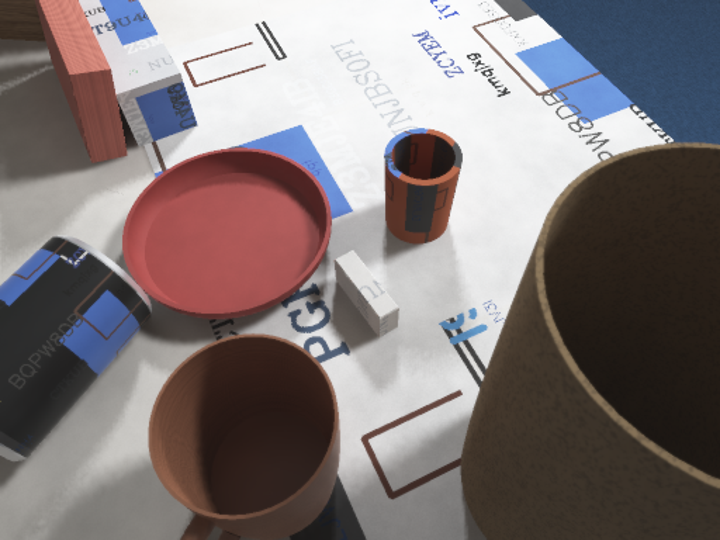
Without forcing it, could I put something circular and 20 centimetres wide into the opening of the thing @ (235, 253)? no
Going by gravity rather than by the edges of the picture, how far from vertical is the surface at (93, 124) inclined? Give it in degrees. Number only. 0
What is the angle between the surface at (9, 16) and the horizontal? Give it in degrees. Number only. 90
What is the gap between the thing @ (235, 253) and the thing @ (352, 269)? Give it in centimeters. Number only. 1
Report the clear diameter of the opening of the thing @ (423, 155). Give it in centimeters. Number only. 4
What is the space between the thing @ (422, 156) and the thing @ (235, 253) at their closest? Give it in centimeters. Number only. 4
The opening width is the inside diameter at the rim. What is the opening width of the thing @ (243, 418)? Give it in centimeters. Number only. 8
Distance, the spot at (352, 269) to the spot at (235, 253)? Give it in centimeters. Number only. 9
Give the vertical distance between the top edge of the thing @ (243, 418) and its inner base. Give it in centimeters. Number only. 9
